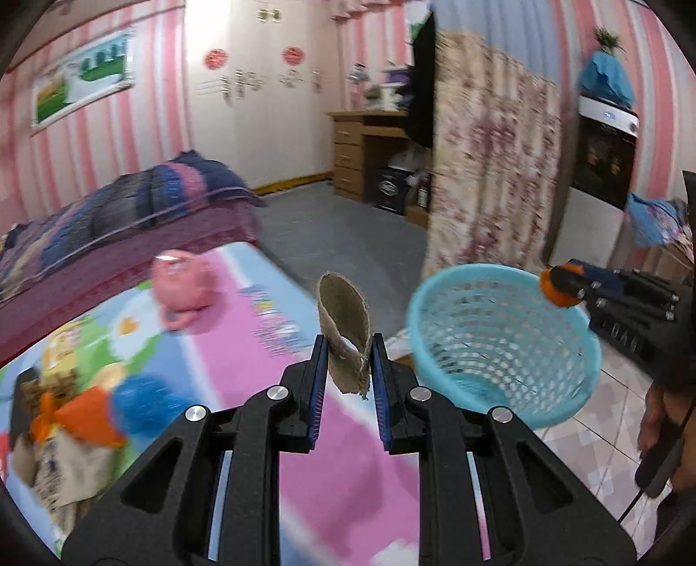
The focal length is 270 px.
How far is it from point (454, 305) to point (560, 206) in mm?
1295

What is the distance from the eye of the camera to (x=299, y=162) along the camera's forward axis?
2.48 metres

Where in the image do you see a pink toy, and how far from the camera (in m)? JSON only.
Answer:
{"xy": [183, 283], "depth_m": 0.278}

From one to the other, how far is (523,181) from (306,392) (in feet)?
3.53

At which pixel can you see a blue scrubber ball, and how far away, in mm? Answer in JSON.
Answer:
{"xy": [139, 403], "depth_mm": 154}

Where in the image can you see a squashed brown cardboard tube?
(346,331)

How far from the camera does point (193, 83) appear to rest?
150.9 cm

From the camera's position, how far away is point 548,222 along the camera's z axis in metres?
1.01

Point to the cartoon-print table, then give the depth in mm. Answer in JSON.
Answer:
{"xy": [279, 344], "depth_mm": 268}

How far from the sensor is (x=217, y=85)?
1.65 m

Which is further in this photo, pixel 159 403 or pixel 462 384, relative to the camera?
pixel 462 384

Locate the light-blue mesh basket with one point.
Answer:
(500,348)

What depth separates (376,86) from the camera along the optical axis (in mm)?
1809

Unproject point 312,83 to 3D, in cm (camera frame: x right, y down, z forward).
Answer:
(-34.9, -190.4, 214.0)

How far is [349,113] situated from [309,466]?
2.06 metres

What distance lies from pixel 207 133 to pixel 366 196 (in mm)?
1478

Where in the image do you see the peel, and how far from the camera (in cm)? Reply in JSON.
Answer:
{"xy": [554, 298], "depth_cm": 16.9}

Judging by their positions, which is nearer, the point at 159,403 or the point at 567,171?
the point at 159,403

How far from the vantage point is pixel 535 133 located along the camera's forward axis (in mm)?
745

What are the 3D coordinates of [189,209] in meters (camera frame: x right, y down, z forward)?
(-0.598, -0.255, 0.867)

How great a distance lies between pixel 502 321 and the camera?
375 millimetres

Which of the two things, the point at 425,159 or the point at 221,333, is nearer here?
the point at 221,333

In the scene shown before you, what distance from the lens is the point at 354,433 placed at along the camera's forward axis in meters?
0.19
